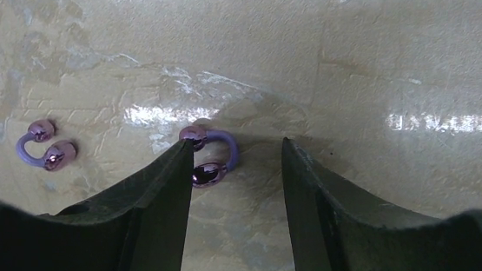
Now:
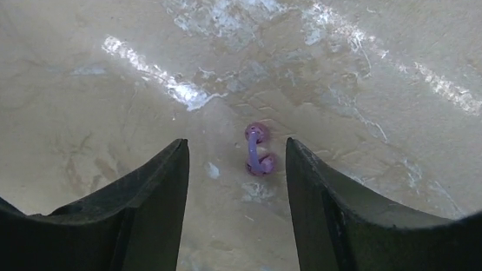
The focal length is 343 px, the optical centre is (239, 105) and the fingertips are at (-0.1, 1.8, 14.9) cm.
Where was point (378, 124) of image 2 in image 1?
[123, 53]
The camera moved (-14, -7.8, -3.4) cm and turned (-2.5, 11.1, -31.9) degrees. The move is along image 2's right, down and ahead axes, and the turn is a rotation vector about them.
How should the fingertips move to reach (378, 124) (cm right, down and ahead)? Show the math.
Match in image 1: (123, 53)
Lens distortion: small
Corrected for the turn = (123, 53) rotated by (2.5, -11.1, 31.9) degrees = (100, -44)
Shift in x = 100 - 378 = -278 px
Pixels from centre = 100 - 239 = -139 px
Depth = (focal length * move right - pixels from centre * move ahead) / shift = (343 * (-14) - (-139) * (-3.4)) / (-278) = (-4802 - 472.6) / (-278) = -5274.6 / (-278) = 19.0 cm
Right of the camera = (x - centre x) * depth / focal length = (378 - 239) * 19.0 / 343 = 7.7 cm
Down from the camera = (y - centre y) * depth / focal length = (124 - 105) * 19.0 / 343 = 1.1 cm
Offset = (right, down, depth) - fingertips = (7.7, 1.1, 19.0) - (-0.1, 1.8, 14.9) = (7.8, -0.7, 4.1) cm
Would closing now pinch that exact spot? no
